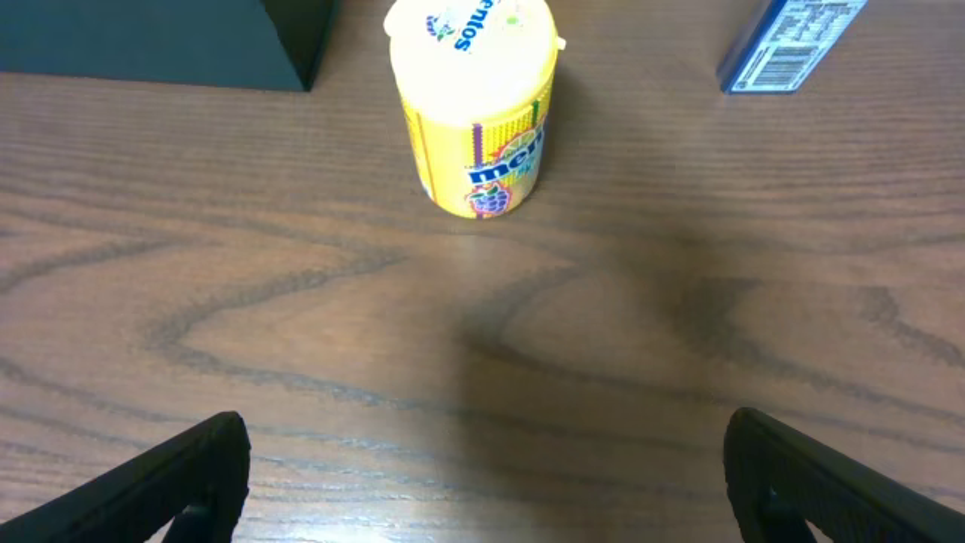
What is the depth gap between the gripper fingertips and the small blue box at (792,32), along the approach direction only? Roughly 16.9 centimeters.
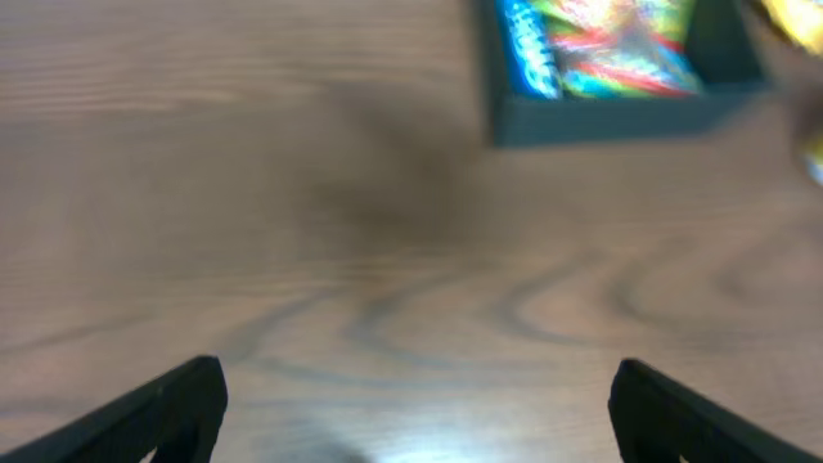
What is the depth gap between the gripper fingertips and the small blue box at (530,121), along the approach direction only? Roughly 26.0 centimeters.
